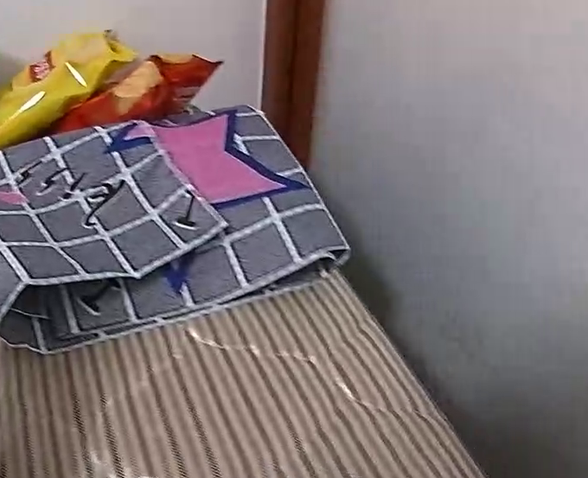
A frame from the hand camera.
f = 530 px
From the look of it, the spot at (17, 137) is 44.3 cm from the camera.
The striped quilted cover seen at (283, 394) and the spot at (460, 245) differ in depth, and the closer of them is the striped quilted cover seen at (283, 394).
From where the picture was taken, the spot at (458, 219) is about 44.0 cm away.
The spot at (527, 393) appears at a camera distance of 38.1 cm.
The estimated depth of the spot at (3, 111) from the camera is 43.8 cm.
The z-distance from the camera to the spot at (112, 339) is 31.9 cm.
